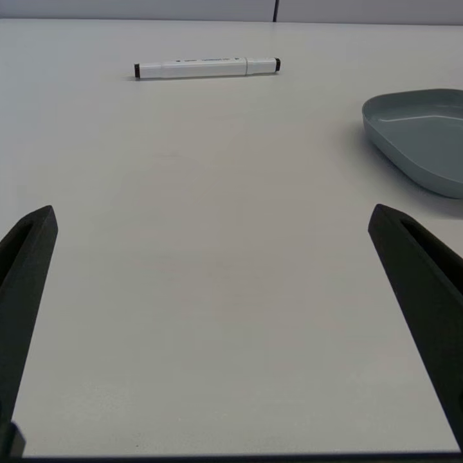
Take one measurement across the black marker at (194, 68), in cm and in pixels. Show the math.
Real size ≈ 15.2 cm
Opposite edges: (134, 71), (280, 65)
Size in pixels = sqrt((280 - 134)^2 + (71 - 65)^2) = 146 px
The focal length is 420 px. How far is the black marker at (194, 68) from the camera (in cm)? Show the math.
Distance = focal length * real size / size in pixels = 420 * 15.2 / 146 = 43.7 cm
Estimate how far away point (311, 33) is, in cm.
54.2
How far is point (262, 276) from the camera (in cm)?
23.1
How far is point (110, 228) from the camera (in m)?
0.260
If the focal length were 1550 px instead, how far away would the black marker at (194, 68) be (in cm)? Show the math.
Distance = focal length * real size / size in pixels = 1550 * 15.2 / 146 = 161.4 cm
